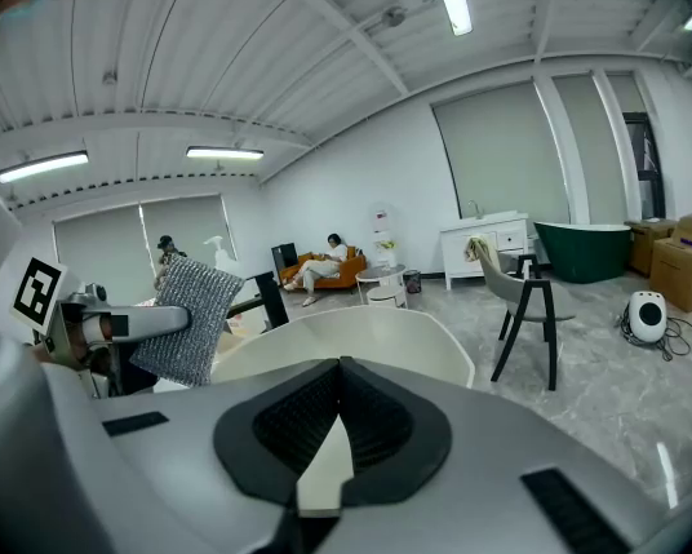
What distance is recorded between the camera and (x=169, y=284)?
0.548 ft

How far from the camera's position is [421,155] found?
94.62 inches

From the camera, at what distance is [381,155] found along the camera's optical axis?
2.69 m

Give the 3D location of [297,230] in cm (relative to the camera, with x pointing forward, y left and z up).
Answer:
(411.4, 106.1, 101.3)

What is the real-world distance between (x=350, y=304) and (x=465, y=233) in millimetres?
1716

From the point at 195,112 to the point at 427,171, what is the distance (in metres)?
3.17

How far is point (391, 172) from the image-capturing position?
106.52 inches

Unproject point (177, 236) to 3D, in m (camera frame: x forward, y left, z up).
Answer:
(3.096, 3.353, 0.747)

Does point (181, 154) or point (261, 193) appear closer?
point (181, 154)

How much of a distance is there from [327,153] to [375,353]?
12.216 ft

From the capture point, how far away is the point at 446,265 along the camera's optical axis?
223.7cm

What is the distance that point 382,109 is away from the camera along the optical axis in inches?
88.85

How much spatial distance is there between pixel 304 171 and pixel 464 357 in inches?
163.44

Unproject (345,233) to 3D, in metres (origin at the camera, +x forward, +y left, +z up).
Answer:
(3.482, 0.010, 0.797)

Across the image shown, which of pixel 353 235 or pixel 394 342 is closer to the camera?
pixel 394 342

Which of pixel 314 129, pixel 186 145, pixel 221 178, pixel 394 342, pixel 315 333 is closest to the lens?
pixel 394 342

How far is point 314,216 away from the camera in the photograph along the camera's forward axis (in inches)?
147.59

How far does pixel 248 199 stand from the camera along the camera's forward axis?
162.55 inches

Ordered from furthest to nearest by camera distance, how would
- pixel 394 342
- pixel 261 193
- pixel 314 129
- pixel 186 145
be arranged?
pixel 261 193 > pixel 314 129 > pixel 186 145 > pixel 394 342

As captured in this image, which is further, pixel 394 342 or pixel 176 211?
pixel 176 211

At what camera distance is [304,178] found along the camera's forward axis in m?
3.61

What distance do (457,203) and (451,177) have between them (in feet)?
1.21

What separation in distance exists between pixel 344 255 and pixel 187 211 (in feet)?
11.05
